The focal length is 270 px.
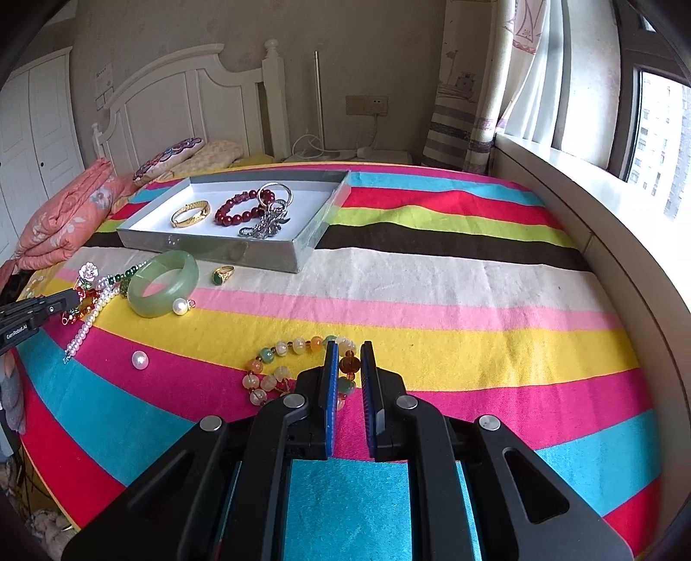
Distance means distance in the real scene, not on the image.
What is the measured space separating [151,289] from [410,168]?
421mm

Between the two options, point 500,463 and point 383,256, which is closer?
point 500,463

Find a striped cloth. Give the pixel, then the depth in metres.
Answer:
(432, 276), 0.214 metres

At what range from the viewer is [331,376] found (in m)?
0.090

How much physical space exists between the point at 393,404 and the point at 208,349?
14.6cm

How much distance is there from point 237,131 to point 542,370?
137.5cm

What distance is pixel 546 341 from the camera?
0.156 meters

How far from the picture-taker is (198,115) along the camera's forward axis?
988mm

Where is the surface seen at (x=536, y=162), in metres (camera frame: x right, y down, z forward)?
(0.335, -0.218, 0.345)

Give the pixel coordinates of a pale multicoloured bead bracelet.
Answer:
(276,367)

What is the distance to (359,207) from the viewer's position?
1.016 feet

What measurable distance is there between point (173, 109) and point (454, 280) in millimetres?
1563

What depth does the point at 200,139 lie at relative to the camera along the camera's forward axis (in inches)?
38.09

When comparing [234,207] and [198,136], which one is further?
[198,136]

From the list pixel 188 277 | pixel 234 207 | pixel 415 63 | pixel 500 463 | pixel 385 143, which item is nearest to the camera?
pixel 500 463

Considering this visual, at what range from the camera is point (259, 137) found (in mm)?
1062

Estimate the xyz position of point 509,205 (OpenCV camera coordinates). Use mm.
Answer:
(237, -116, 324)

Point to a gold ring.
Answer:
[223, 275]

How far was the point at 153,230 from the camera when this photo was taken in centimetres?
30.5

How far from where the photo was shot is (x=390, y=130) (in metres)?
1.004
